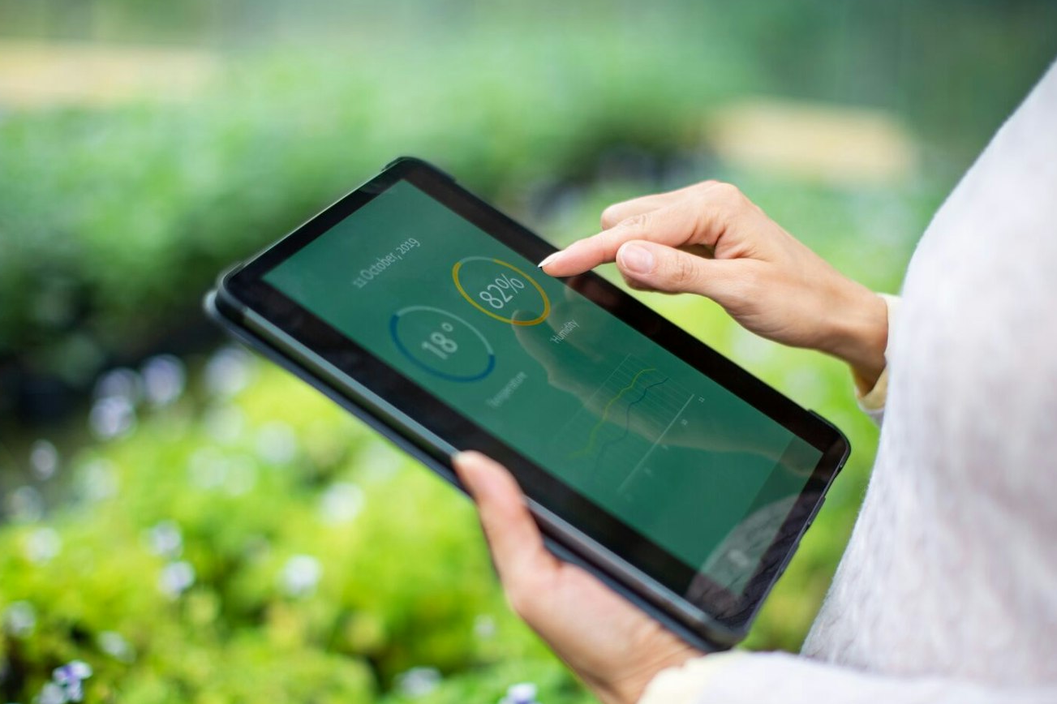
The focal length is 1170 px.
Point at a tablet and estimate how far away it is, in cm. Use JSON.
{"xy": [545, 392], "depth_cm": 45.3}
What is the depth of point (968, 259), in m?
0.360
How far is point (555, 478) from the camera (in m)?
0.432
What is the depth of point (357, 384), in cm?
43.1
